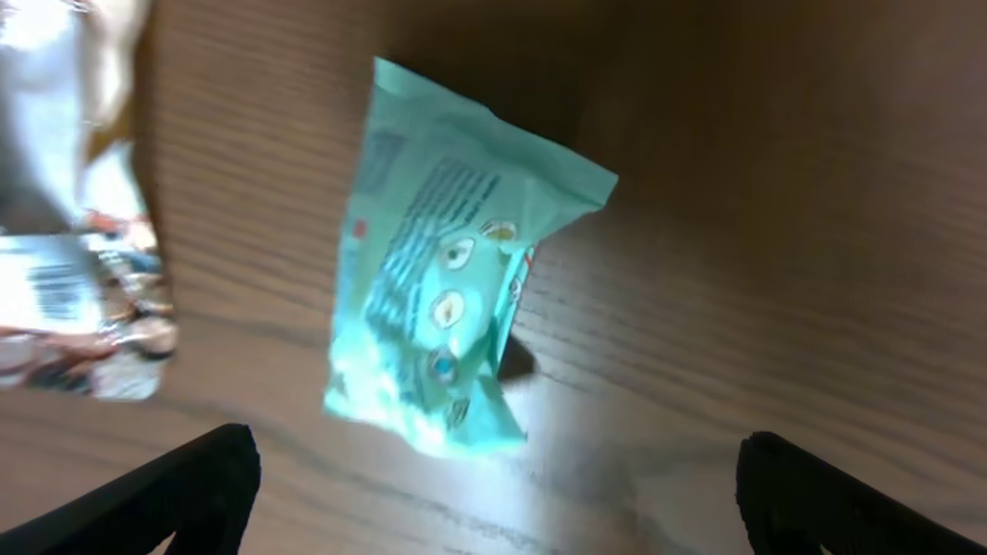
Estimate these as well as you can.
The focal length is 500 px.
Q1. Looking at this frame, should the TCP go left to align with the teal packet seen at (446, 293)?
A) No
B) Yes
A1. B

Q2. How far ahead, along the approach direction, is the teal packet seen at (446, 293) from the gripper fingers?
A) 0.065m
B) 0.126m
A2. A

